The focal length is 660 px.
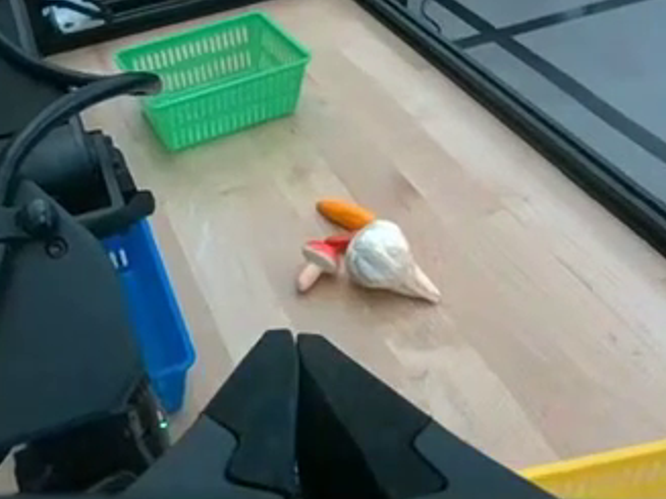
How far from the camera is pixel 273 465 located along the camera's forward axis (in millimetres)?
63

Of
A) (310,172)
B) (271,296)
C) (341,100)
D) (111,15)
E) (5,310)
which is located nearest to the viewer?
(5,310)

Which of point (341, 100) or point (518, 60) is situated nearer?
point (341, 100)

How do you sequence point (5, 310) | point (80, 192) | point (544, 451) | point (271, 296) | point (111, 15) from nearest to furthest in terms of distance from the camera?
point (5, 310) → point (80, 192) → point (544, 451) → point (271, 296) → point (111, 15)

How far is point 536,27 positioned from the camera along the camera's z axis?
2431 millimetres

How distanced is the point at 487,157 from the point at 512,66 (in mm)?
1833

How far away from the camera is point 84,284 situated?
188 millimetres

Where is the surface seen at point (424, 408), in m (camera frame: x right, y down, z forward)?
(0.052, 0.092, 0.398)

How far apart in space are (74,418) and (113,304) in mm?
34

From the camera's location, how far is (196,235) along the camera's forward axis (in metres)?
0.496

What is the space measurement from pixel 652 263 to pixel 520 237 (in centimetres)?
8.5

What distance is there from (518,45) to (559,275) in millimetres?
2050

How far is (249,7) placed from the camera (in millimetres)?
767

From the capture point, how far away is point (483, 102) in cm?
61.4

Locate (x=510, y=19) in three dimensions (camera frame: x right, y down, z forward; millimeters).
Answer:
(621, -822, 2471)

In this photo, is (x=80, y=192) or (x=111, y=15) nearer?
(x=80, y=192)

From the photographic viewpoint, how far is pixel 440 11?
2.533 meters

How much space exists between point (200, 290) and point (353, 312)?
10.7 cm

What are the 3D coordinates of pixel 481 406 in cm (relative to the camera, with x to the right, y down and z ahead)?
(8.4, 9.1, 39.9)

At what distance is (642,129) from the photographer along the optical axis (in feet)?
6.598

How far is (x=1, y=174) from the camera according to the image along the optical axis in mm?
192

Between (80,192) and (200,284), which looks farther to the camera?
(200,284)

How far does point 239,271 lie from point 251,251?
0.022 m
